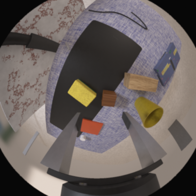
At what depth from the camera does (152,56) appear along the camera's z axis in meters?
0.17

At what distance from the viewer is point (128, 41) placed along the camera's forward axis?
165 mm

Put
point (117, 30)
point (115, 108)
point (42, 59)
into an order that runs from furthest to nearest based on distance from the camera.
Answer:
point (42, 59)
point (115, 108)
point (117, 30)

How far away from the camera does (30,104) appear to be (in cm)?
38.6

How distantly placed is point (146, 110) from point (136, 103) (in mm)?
73

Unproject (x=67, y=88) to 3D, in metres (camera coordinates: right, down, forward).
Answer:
(-0.122, -0.039, 0.248)

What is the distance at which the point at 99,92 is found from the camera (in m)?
0.25

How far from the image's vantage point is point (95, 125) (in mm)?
315

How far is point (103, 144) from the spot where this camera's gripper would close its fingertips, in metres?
0.44

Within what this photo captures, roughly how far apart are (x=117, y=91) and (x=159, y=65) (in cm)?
21.5

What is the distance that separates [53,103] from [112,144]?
46.0cm

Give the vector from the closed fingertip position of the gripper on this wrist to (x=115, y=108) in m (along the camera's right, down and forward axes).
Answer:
(0.065, 0.016, 0.173)

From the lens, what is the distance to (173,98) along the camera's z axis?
0.93 meters

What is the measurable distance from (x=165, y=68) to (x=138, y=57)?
0.453ft

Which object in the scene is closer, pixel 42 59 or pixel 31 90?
pixel 42 59

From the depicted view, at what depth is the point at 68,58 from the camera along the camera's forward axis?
0.658ft

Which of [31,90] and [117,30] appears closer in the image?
[117,30]

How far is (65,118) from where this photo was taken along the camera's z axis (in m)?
0.32

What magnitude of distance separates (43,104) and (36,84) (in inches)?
12.84

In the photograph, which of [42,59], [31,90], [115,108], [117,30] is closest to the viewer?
[117,30]

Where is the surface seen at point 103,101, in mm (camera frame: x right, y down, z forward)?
(16, 12, 218)

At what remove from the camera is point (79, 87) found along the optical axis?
8.38 inches

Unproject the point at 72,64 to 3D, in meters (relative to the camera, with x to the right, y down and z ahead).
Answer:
(-0.088, -0.118, 0.210)

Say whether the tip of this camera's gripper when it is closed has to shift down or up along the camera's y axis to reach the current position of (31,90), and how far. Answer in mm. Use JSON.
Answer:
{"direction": "up", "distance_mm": 85}

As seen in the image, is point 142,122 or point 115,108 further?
point 115,108

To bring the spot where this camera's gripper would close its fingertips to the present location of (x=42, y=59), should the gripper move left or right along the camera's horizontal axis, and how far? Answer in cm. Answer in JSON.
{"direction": "left", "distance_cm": 42.2}

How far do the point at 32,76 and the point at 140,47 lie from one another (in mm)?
647
